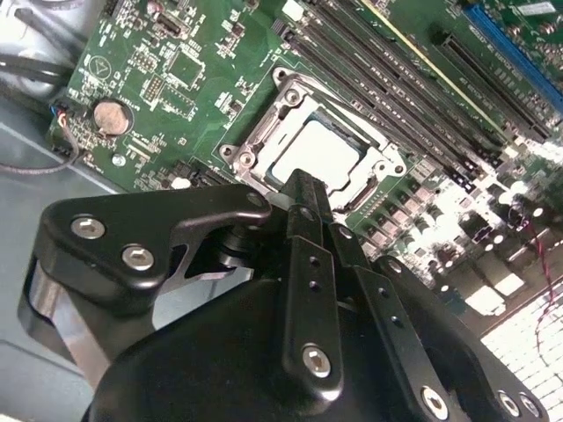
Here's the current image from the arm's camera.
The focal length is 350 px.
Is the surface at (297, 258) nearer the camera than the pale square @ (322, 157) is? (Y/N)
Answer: Y
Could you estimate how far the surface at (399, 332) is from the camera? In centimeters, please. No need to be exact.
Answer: 8
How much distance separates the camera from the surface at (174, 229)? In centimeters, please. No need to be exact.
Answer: 8
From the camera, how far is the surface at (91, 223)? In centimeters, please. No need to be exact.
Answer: 7
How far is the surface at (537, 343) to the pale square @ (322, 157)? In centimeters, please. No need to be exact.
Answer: 17
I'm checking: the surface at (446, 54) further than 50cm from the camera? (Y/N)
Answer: N
